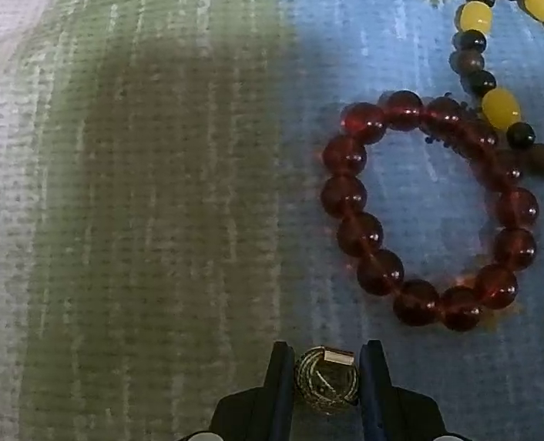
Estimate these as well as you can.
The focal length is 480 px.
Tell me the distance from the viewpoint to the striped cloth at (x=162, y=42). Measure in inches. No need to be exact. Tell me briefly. Maybe 6 inches.
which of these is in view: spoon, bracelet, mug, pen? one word Bracelet
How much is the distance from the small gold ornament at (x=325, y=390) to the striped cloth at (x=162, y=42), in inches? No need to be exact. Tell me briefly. It's about 5 inches.
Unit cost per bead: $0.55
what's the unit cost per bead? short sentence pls The unit cost per bead is $0.55.
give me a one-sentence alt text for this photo A dark red bead bracelet lies on green and blue woven fabric, with a small round gold-colored object between two black gripper fingers.
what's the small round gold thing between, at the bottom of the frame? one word Fingers
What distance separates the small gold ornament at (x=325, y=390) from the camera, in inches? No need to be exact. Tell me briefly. That's 5 inches.
